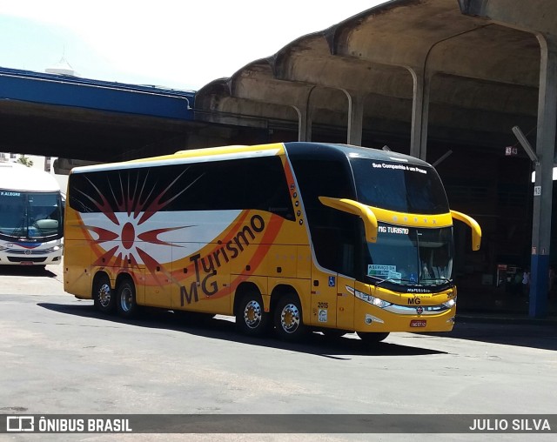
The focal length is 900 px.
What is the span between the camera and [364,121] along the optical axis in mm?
42250

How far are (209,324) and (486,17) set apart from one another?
1108 cm

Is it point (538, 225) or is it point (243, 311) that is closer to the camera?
point (243, 311)

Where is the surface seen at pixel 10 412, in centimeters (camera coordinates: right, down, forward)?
(-270, 193, 908)

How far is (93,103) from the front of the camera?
127 feet

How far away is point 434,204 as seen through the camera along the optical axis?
1703 centimetres

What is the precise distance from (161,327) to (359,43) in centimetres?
1370

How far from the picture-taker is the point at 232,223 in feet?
60.7

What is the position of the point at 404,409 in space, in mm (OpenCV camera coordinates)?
(1390, 2083, 9969)

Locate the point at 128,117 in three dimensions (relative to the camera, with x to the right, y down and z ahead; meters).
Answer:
(-7.02, -4.82, 42.19)

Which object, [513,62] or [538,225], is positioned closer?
[538,225]

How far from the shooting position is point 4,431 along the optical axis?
825 centimetres

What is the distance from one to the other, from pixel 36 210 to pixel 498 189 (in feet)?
85.6

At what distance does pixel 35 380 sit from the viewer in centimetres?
1105

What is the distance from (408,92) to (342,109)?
177 inches

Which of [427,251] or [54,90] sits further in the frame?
[54,90]

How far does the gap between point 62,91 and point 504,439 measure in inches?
1269

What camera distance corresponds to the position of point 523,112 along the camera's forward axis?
41.0 meters

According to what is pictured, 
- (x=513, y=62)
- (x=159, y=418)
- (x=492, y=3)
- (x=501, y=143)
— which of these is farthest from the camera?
(x=501, y=143)

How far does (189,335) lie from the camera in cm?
1783

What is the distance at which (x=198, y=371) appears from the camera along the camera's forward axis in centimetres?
1240

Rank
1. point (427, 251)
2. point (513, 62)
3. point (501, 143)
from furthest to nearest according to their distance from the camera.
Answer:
point (501, 143) → point (513, 62) → point (427, 251)

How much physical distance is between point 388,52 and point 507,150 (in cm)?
520
